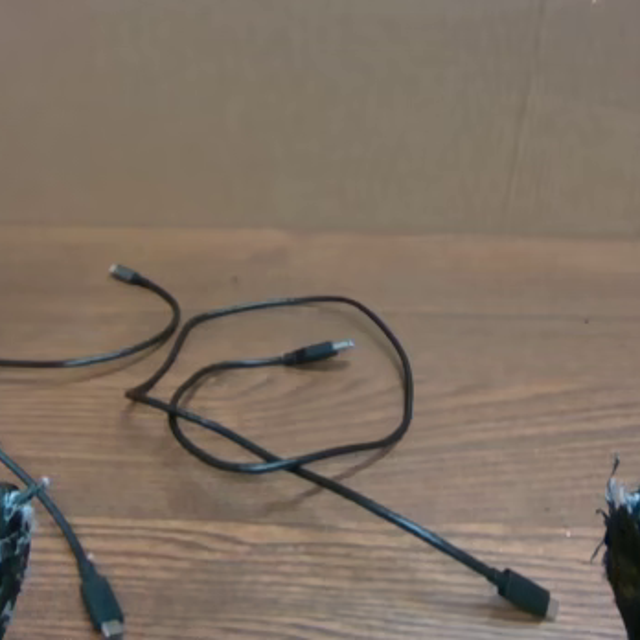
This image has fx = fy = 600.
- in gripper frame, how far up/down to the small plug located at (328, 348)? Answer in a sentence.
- Move the gripper 136 mm down.
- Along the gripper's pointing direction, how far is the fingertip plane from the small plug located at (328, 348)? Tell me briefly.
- 292 mm ahead.
